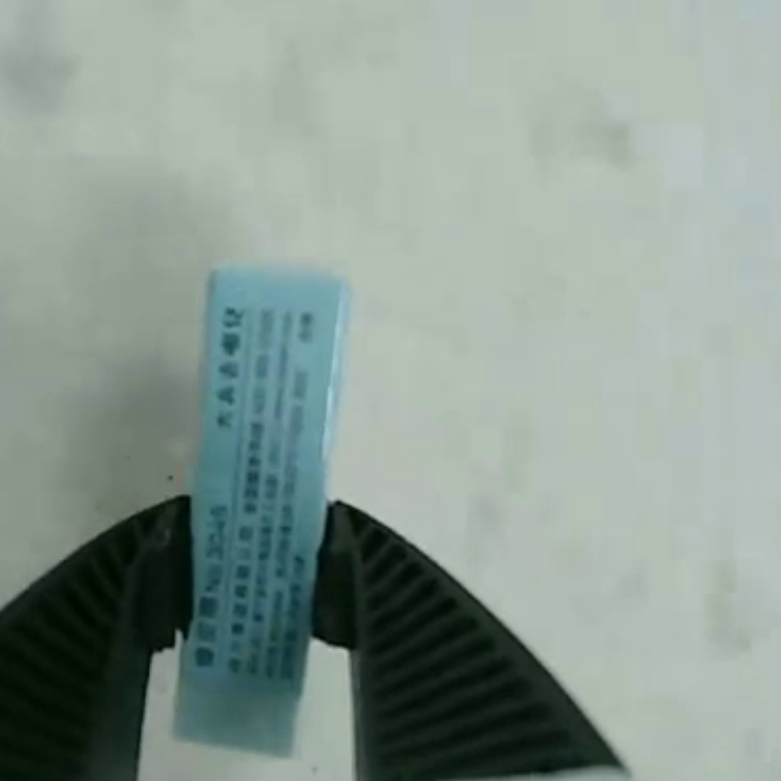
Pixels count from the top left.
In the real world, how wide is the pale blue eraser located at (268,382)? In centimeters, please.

1.7 centimeters

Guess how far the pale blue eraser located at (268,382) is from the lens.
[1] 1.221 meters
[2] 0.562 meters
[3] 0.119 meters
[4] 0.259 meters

3

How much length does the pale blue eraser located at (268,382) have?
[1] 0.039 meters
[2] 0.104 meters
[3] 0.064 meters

3

